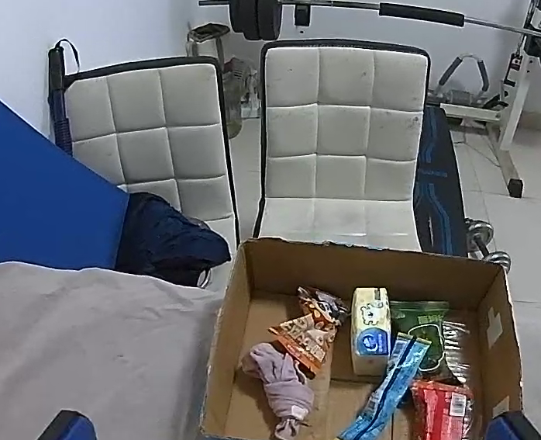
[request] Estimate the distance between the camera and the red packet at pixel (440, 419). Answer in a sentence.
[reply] Relative to the camera, the red packet at pixel (440, 419) sits at a depth of 48.1cm.
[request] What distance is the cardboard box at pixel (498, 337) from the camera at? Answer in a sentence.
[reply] Measured from the camera, the cardboard box at pixel (498, 337) is 51.7cm away.
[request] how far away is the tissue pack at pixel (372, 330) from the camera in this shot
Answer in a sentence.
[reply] In this image, the depth of the tissue pack at pixel (372, 330) is roughly 54.2cm.
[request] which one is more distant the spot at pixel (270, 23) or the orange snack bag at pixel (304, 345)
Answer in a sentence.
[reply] Between the spot at pixel (270, 23) and the orange snack bag at pixel (304, 345), the greater distance from the camera belongs to the spot at pixel (270, 23).
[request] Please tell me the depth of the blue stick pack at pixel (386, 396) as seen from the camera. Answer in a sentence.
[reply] The estimated depth of the blue stick pack at pixel (386, 396) from the camera is 51.2cm.
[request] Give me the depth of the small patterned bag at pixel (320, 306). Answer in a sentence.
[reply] From where the picture was taken, the small patterned bag at pixel (320, 306) is about 59.5cm away.
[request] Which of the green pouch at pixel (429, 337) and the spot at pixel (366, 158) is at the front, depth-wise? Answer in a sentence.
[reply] The green pouch at pixel (429, 337) and the spot at pixel (366, 158) differ in depth, and the closer of them is the green pouch at pixel (429, 337).
